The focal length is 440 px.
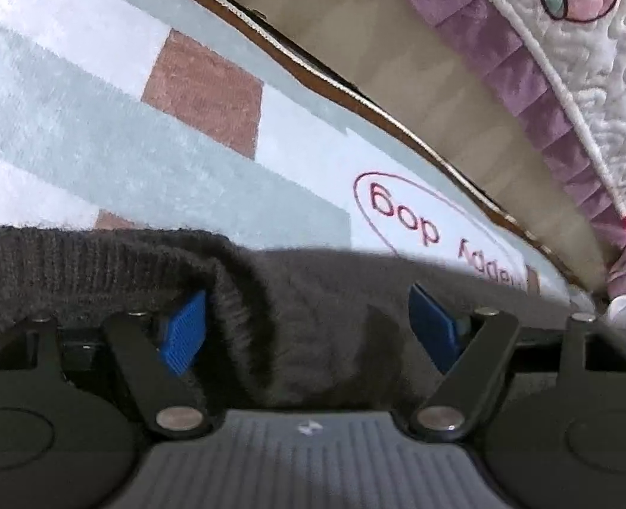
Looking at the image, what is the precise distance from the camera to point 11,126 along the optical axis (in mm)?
140

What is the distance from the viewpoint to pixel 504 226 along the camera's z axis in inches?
18.64

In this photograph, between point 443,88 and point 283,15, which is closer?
point 283,15

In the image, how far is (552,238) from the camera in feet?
1.777

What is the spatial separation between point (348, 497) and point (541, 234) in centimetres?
56.8

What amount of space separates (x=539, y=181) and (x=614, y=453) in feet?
1.493

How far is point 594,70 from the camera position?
30.5cm

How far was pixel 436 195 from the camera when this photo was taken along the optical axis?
0.374 meters

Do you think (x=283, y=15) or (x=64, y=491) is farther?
(x=283, y=15)

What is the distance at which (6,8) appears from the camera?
14.8cm

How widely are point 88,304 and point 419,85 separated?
12.22 inches

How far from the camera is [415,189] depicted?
351 millimetres

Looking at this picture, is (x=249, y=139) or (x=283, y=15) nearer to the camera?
(x=249, y=139)

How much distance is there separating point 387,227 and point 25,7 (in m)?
0.257

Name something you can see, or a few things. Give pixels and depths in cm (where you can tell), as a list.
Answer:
- rug (77, 98): 16.7 cm
- dark grey knit sweater (279, 295)
- bed (363, 15): 28.7 cm

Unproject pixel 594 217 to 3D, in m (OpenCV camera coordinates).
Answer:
(0.361, -0.035, 0.487)

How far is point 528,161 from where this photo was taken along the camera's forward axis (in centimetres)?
41.1

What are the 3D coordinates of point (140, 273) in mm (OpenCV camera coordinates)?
(-54, 7, 133)
